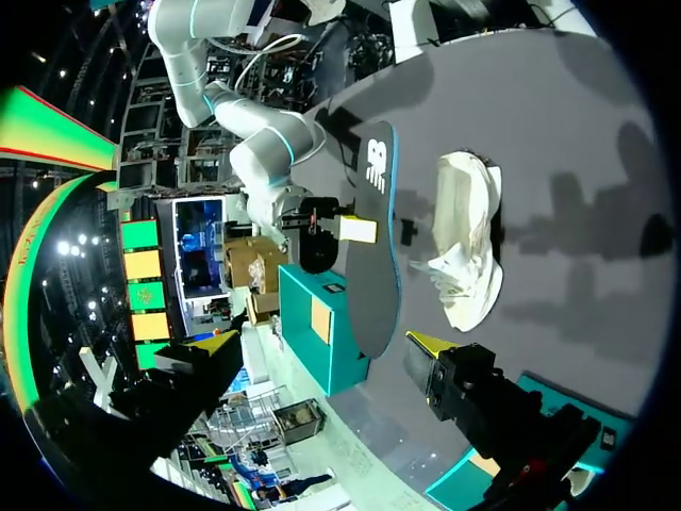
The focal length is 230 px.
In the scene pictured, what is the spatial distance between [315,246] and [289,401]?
16.331ft

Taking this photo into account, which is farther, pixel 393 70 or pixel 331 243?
pixel 393 70

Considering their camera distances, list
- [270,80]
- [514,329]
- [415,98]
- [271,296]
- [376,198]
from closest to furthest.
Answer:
[376,198], [514,329], [415,98], [270,80], [271,296]

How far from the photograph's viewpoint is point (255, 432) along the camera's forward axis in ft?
12.13

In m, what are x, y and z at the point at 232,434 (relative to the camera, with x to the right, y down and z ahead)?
(-2.293, 4.134, 3.542)

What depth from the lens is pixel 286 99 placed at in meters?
2.15

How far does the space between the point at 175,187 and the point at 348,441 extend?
3.73 m

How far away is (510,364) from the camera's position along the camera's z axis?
0.884ft

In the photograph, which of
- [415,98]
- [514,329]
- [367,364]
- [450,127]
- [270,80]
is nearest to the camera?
[514,329]

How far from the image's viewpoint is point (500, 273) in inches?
11.48

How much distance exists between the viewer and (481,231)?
0.804ft

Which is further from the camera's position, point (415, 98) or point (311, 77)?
point (311, 77)

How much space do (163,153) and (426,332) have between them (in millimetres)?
2594

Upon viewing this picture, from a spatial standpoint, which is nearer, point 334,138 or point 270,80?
point 334,138

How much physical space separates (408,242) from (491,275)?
213 mm

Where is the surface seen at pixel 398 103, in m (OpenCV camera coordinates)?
(0.156, -0.356, 0.429)

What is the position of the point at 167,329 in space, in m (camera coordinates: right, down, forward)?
(-4.933, 2.237, 5.147)

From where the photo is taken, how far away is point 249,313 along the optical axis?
3879 mm

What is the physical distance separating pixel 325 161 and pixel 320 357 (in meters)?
0.68

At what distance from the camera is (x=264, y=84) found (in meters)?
1.94

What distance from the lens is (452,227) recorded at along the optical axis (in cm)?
30.7

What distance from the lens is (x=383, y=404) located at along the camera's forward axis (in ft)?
1.86

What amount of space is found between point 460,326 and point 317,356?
1.823 feet
